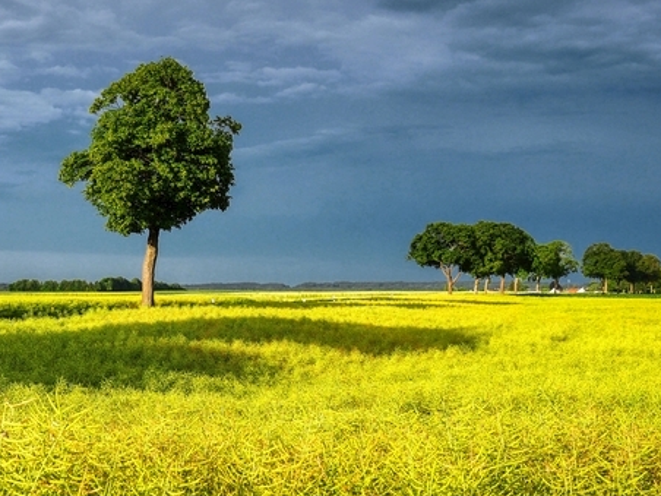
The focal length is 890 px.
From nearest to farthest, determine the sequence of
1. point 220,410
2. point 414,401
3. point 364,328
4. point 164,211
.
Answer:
point 220,410 < point 414,401 < point 364,328 < point 164,211

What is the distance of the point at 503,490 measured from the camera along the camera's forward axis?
11.6 feet

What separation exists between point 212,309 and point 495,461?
33682mm

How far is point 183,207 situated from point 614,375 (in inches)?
1361

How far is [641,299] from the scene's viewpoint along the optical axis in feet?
273

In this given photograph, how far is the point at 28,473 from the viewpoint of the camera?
2674 millimetres

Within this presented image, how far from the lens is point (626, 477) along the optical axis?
150 inches

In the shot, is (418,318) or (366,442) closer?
(366,442)

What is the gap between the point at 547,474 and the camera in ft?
12.2

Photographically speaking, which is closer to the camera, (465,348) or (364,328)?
(465,348)

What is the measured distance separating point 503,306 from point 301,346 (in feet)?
132

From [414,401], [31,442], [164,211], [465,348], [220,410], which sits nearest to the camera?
[31,442]

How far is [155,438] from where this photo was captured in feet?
11.3

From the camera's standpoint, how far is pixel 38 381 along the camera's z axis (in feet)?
46.0

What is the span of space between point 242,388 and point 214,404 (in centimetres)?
486

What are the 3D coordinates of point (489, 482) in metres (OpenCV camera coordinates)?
(0.60, 0.90, 3.50)

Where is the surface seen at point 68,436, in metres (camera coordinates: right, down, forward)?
(-0.89, 0.64, 2.89)

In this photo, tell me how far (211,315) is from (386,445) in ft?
96.0

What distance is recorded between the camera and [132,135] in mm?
46967

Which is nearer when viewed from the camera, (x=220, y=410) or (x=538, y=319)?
(x=220, y=410)

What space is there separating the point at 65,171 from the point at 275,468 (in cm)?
4811

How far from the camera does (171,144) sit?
47.3m

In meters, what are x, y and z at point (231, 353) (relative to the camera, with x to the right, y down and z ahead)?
(-2.16, 2.31, 19.22)
